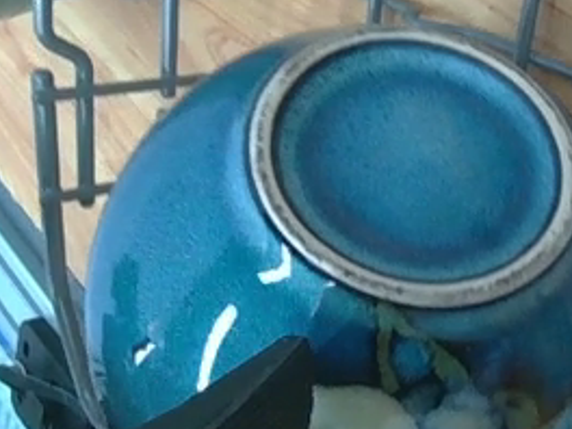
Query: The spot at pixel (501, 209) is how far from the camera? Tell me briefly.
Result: 16 centimeters, roughly.
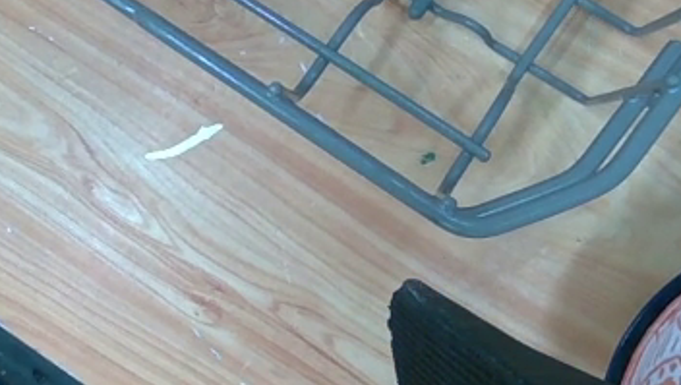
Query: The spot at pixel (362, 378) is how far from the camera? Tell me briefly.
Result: 34 centimeters, roughly.
